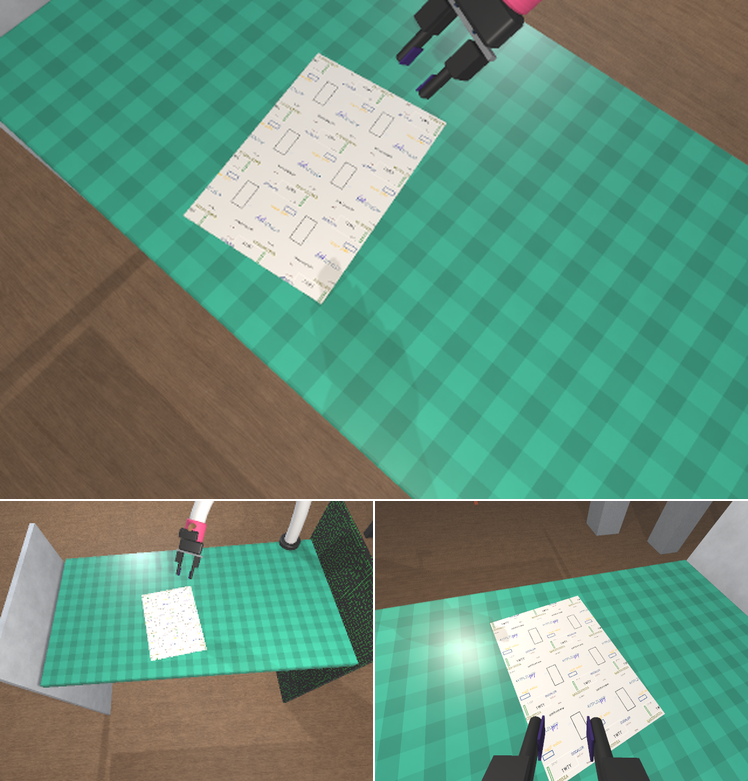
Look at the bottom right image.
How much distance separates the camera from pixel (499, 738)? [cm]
about 24.8 cm
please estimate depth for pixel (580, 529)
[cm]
about 215.8 cm
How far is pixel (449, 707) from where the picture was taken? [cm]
about 26.3 cm
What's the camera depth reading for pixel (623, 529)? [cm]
about 225.9 cm
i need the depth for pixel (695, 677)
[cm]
about 32.8 cm
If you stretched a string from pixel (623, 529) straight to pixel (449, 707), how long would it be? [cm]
about 272.8 cm
